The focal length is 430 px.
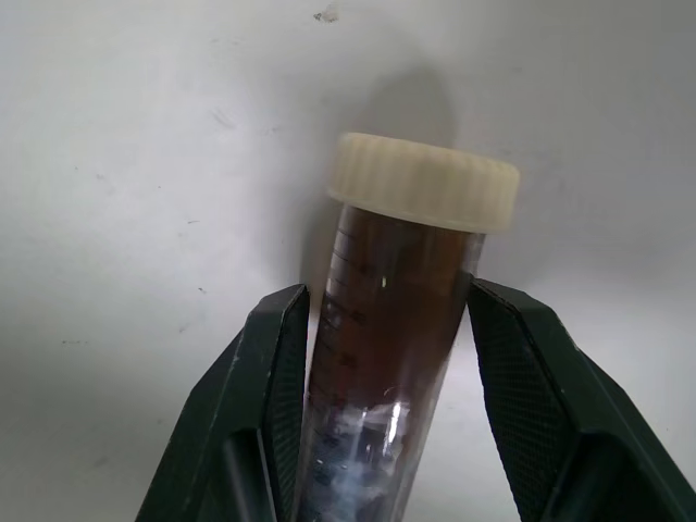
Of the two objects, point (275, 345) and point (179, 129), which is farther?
point (179, 129)

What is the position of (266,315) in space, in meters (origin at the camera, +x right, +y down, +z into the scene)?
(-0.014, 0.010, 0.079)

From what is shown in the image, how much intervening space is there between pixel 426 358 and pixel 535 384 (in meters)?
0.024

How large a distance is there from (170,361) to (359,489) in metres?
0.056

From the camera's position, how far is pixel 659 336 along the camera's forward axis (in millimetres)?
100

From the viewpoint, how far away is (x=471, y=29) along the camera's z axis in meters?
0.086

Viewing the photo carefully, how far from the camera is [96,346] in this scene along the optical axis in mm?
109

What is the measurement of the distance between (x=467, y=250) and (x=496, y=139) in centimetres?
2.5

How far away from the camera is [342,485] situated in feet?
0.296

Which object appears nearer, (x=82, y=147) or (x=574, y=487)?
(x=574, y=487)

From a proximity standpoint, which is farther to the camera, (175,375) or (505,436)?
(175,375)

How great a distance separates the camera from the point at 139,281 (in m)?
0.105

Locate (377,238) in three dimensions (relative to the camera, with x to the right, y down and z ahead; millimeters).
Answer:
(7, -4, 82)

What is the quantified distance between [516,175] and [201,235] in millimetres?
70

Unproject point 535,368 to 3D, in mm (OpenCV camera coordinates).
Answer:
(30, 17, 67)

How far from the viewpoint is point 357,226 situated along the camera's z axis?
0.279ft

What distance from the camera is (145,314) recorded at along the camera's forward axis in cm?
10.7

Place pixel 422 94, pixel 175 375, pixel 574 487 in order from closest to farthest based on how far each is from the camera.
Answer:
pixel 574 487, pixel 422 94, pixel 175 375

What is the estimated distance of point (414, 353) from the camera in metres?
0.085

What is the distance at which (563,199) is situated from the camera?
9.3 centimetres

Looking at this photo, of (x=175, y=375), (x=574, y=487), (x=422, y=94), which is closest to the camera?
(x=574, y=487)

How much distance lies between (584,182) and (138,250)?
0.103 metres

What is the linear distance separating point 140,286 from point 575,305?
0.103 m
